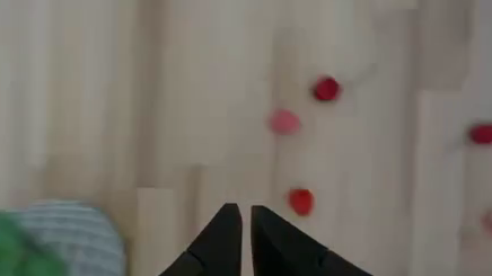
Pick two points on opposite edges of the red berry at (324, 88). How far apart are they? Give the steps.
Physical size ≈ 2.7 cm
Opposite edges: (313, 88), (341, 88)
Size in the image = 341 - 313 = 28 px
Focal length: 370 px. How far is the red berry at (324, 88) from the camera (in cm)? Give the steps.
Distance from the camera = focal length · physical size / size in the image = 370 · 2.7 / 28 = 35.7 cm
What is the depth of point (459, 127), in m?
0.352
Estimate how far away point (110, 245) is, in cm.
32.9
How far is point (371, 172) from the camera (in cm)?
35.8
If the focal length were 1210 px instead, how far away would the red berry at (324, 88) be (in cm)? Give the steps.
Distance from the camera = focal length · physical size / size in the image = 1210 · 2.7 / 28 = 116.7 cm
